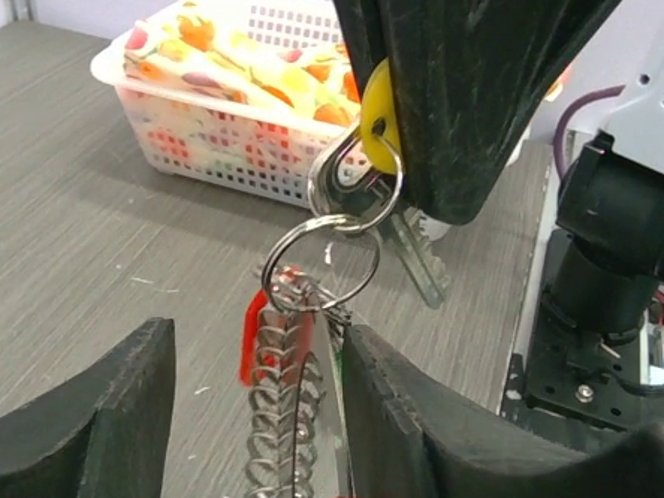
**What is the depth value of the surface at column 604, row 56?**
approximately 26.6 in

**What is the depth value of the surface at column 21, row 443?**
approximately 2.9 in

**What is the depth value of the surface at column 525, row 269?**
approximately 21.2 in

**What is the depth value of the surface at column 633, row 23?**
approximately 25.7 in

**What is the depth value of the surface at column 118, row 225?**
approximately 20.5 in

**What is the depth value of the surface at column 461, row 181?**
approximately 4.5 in

